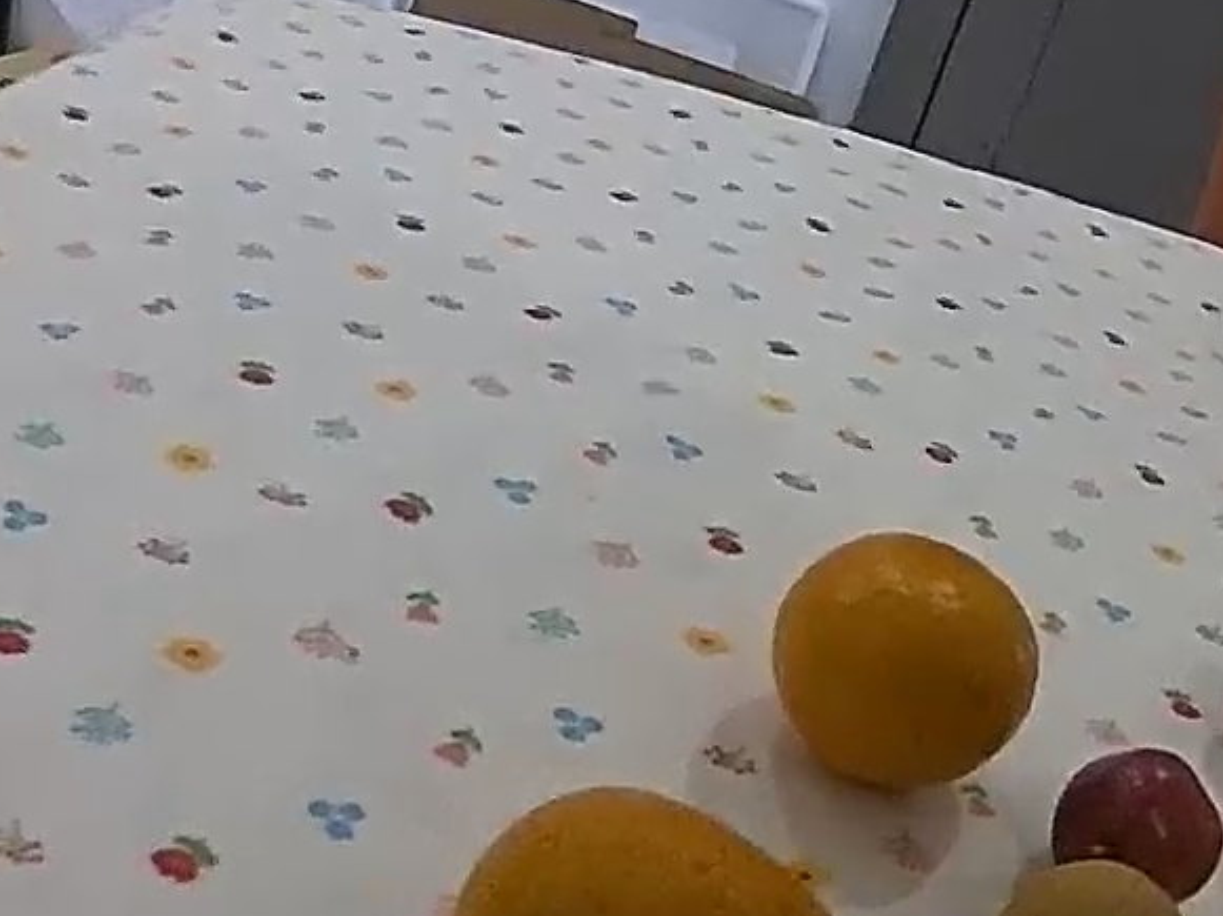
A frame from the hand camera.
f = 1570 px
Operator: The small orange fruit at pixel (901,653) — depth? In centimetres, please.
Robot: 21.5
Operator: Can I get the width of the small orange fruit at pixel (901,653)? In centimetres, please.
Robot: 3.8
